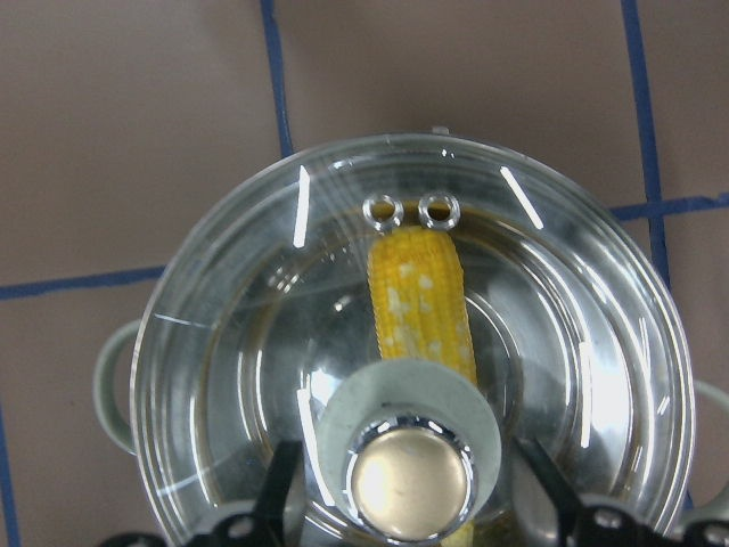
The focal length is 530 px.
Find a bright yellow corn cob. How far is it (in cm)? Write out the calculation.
Pixel: (414, 267)
Edge pixels: (374, 314), (465, 302)
Size in the image = sqrt((465 - 374)^2 + (314 - 302)^2) = 92 px
True size ≈ 4.8 cm
Distance from the camera = focal length * true size / size in the image = 530 * 4.8 / 92 = 27.7 cm
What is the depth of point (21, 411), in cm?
38.9
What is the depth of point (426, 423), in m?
0.177
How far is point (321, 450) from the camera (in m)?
0.201
